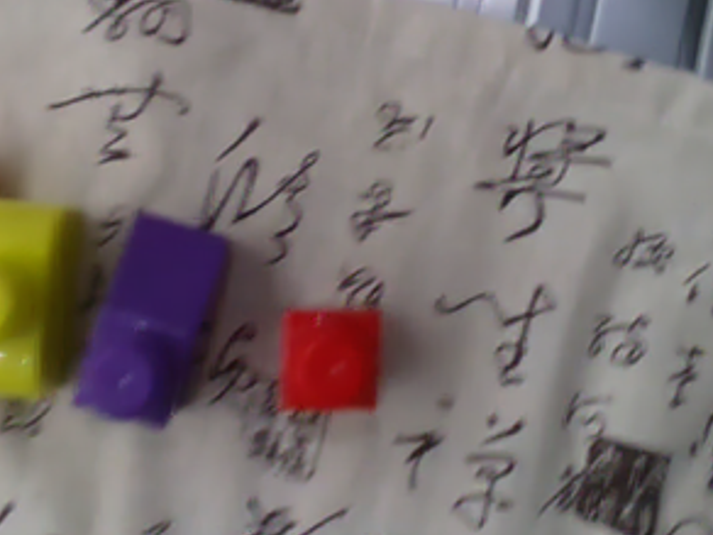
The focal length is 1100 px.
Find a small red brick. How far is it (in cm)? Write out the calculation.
Position in the image: (333, 357)
Edge pixels: (330, 309), (330, 411)
Apparent size = 411 - 309 = 102 px
Real size ~ 3.1 cm
Depth = focal length * real size / apparent size = 1100 * 3.1 / 102 = 33.4 cm
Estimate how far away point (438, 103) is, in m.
0.376
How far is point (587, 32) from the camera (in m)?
0.386
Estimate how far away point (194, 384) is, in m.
0.377
